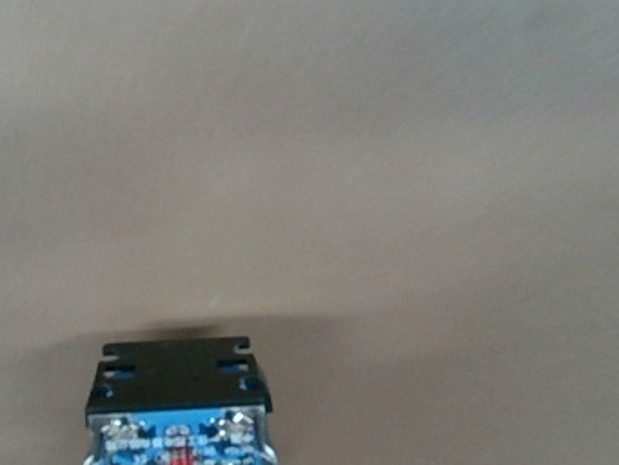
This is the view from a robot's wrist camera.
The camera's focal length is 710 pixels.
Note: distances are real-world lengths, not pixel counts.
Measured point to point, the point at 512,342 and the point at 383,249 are 4.2 cm apart.
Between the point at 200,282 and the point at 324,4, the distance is 6.3 cm.
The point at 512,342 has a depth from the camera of 17.5 cm.
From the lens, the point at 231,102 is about 14.4 cm away.
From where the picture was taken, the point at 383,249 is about 16.1 cm away.
